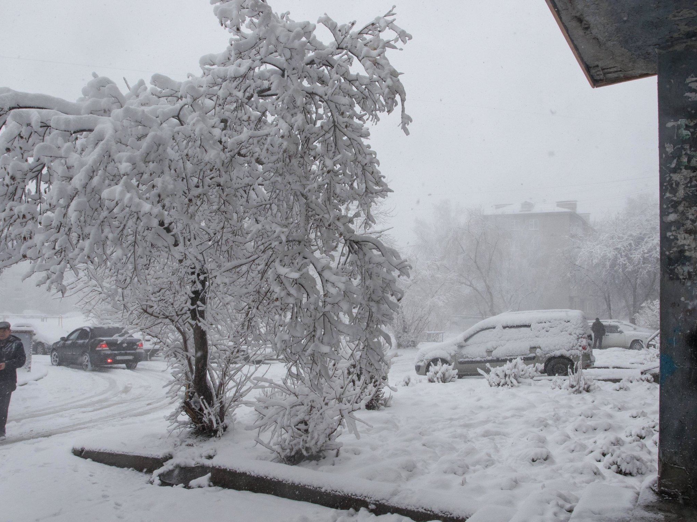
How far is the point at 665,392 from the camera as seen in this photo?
3360mm

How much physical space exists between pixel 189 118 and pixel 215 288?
1.84m

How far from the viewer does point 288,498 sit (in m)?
4.01

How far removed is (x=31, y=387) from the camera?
11744 mm

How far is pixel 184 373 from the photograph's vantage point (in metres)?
5.31

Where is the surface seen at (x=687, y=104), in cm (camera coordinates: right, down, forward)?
(243, -113, 347)

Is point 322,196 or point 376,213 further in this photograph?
point 376,213

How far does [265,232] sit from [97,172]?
1.25 metres

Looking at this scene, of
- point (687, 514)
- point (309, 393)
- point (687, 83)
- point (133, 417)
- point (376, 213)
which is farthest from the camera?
point (376, 213)

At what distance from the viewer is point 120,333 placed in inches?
225

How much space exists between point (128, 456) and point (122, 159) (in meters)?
3.45

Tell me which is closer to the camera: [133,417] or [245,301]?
[245,301]

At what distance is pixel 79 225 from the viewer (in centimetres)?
327

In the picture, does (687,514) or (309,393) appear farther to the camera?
(309,393)

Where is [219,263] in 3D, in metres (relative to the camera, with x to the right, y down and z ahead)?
(-1.10, 0.02, 4.11)

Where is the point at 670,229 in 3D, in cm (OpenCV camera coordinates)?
(232, -23, 349)

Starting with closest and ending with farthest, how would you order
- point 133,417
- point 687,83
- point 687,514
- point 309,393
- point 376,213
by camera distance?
point 687,514 → point 687,83 → point 309,393 → point 133,417 → point 376,213

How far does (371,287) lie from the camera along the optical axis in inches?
155

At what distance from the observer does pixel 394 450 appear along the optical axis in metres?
4.77

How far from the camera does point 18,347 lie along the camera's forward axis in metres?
7.23

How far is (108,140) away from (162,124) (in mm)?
496

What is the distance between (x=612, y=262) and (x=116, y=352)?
32.1 metres

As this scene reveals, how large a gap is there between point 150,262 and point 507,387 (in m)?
6.65
